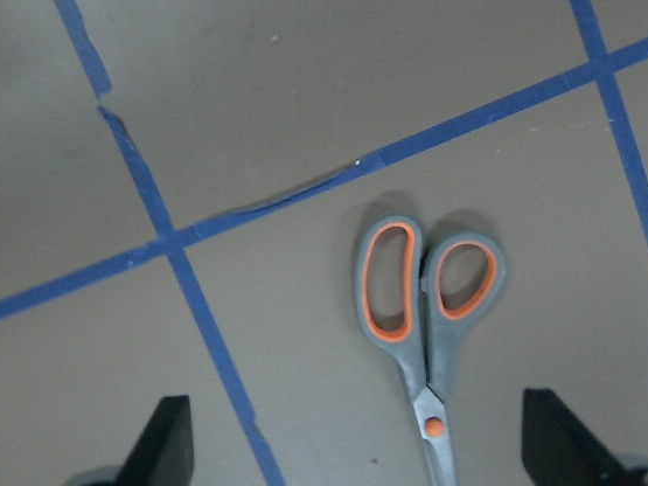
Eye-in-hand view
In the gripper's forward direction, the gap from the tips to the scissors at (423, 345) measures 12.7 cm.
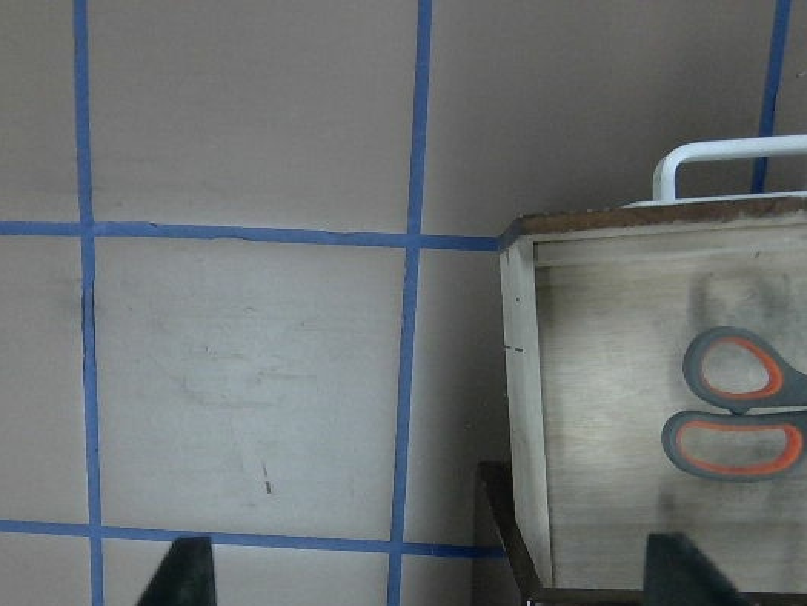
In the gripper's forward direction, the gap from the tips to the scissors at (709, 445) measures 25.4 cm.
